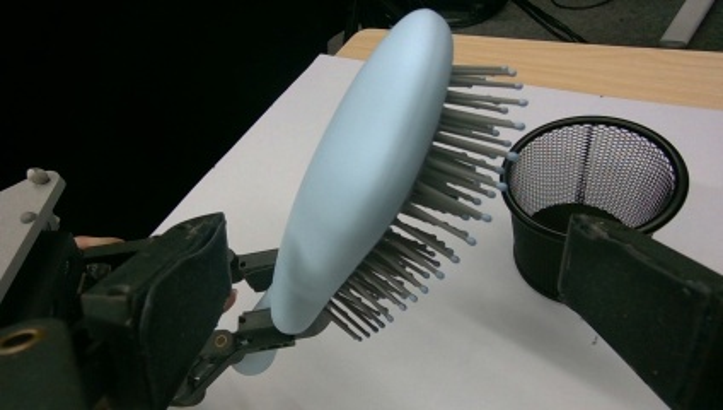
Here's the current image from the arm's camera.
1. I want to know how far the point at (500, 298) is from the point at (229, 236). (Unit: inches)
11.8 inches
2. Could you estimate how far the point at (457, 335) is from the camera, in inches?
10.9 inches
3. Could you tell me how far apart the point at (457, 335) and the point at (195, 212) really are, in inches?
14.1 inches
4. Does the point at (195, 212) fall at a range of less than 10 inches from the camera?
nope
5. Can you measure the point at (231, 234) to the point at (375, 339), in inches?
8.7 inches
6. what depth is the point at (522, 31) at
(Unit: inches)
56.7 inches
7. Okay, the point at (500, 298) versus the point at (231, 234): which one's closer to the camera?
the point at (500, 298)
